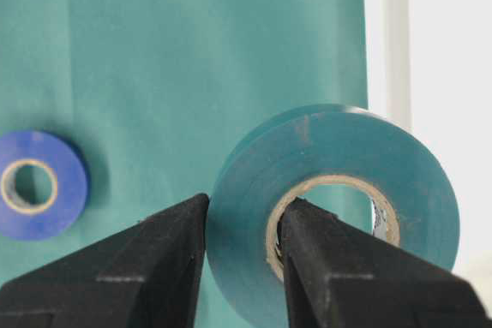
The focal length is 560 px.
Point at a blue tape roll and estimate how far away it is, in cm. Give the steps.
Pixel: (21, 220)
Edge pixels: (31, 131), (31, 239)
Size in the image = 239 − 131 = 108 px
True size ≈ 7.2 cm
Depth = focal length × true size ÷ size in the image = 560 × 7.2 ÷ 108 = 37.3 cm
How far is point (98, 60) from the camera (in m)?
0.366
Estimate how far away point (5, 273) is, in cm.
39.0
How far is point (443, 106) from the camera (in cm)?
39.0
